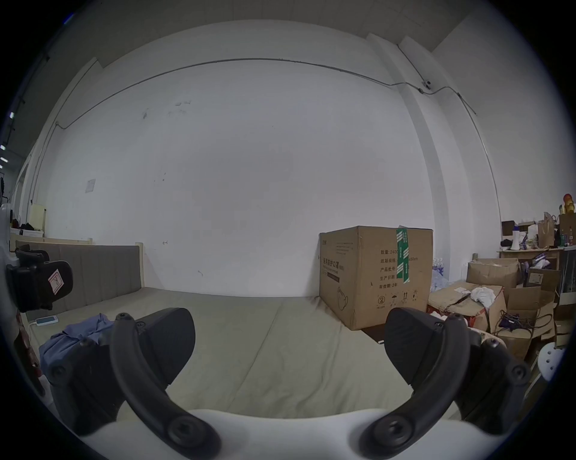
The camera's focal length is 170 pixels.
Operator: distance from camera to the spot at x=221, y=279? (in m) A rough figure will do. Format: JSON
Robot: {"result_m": 1.21}
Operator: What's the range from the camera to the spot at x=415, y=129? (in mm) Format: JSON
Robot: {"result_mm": 1621}
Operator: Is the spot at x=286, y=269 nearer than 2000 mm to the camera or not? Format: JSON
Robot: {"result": true}
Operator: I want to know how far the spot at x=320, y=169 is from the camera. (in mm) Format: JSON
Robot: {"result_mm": 1372}
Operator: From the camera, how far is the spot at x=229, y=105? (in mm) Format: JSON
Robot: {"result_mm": 1329}
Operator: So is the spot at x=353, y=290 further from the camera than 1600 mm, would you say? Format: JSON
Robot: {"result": false}
